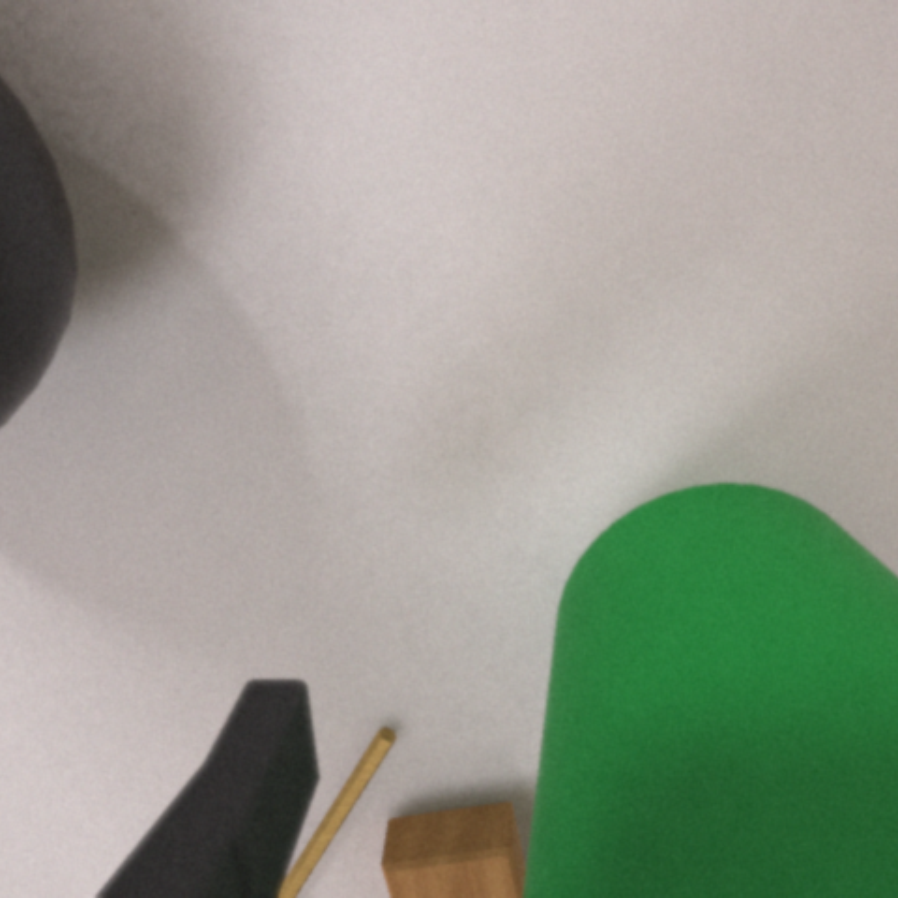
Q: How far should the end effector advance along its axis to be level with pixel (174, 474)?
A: 0.047 meters
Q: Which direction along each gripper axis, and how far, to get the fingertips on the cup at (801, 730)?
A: 0.024 meters to the right, then 0.019 meters up, then 0.022 meters back
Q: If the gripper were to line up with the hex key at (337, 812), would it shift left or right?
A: left
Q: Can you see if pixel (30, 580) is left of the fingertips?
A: yes
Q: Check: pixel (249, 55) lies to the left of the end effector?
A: yes
